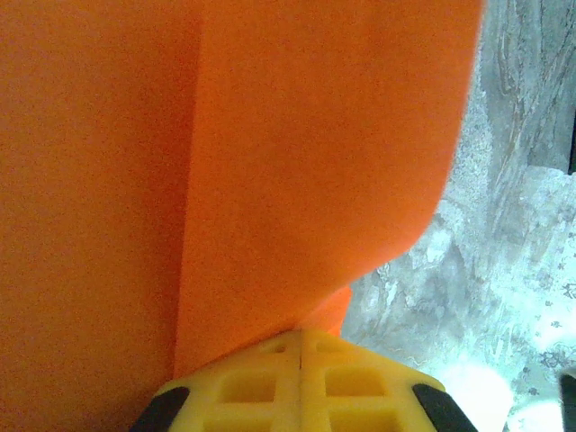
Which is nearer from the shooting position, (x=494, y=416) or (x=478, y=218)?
(x=478, y=218)

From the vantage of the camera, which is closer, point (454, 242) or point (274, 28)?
point (274, 28)

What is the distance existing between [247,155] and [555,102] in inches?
10.21

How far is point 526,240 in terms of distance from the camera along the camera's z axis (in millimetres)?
280

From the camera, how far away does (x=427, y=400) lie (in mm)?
58

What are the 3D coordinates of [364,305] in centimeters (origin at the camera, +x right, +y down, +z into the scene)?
(2.4, 2.9, 11.6)

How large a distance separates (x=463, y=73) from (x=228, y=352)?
0.110 meters

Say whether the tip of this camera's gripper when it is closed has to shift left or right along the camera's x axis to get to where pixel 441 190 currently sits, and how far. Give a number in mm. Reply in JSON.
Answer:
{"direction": "right", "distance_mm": 53}

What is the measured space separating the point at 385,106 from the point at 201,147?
5.1 centimetres

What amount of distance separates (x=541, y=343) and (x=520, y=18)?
58.6 cm

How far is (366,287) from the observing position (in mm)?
114

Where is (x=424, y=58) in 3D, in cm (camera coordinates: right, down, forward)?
(3.6, -4.3, 9.5)

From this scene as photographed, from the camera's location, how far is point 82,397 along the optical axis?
56mm

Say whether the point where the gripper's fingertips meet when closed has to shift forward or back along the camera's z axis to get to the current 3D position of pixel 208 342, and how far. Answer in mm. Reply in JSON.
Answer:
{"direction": "back", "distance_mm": 22}

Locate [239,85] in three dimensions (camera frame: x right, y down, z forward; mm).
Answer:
(-9, -23, 60)

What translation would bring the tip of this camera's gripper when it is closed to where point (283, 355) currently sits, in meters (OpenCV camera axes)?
(-0.003, -0.005, -0.018)

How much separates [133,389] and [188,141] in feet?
0.147

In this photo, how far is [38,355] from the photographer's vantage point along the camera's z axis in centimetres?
5.0

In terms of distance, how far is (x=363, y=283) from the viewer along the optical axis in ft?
0.366

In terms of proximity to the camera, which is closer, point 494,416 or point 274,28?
point 274,28

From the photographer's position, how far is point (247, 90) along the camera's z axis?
62mm

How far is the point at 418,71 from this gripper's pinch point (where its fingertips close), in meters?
0.081

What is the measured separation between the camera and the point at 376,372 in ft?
0.224

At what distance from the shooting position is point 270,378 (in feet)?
0.227

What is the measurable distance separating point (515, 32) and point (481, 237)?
0.323 feet

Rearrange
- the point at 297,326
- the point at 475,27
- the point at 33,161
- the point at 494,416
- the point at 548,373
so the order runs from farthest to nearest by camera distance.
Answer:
the point at 548,373
the point at 494,416
the point at 475,27
the point at 297,326
the point at 33,161

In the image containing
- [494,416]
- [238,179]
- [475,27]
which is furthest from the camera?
[494,416]
